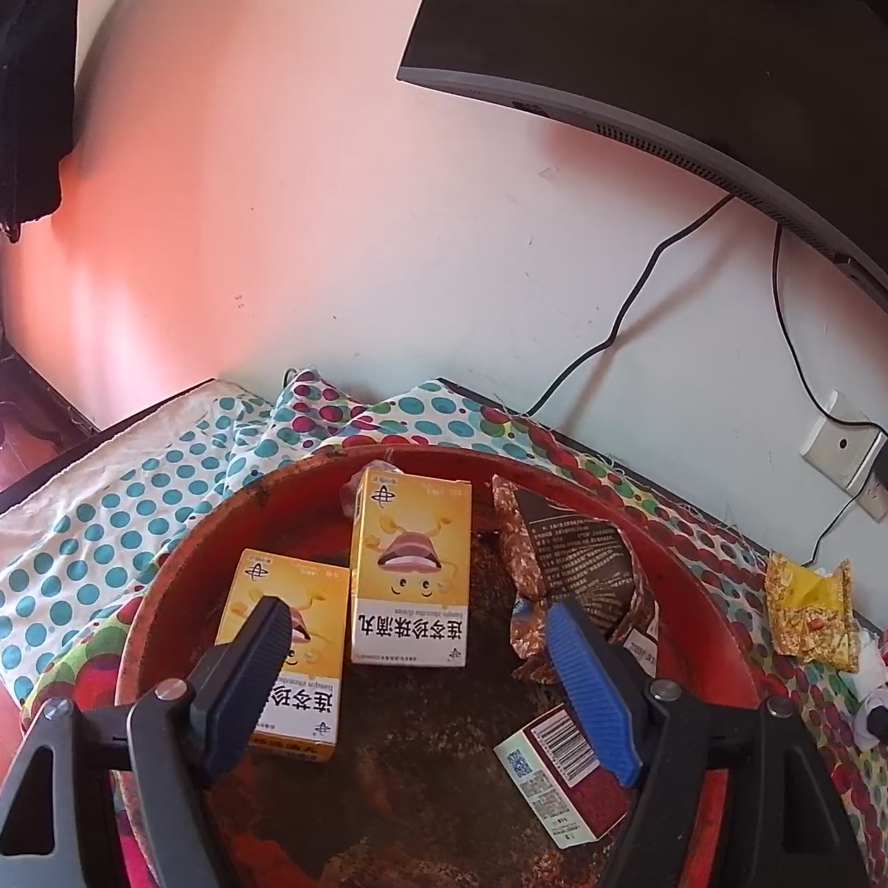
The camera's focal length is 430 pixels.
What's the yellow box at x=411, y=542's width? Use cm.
Maybe 5.2cm.
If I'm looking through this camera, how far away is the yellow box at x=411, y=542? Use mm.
I'd say 188mm.
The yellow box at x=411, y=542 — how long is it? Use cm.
Estimated 8.5cm.
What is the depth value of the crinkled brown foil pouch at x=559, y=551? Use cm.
Approximately 20.9cm.
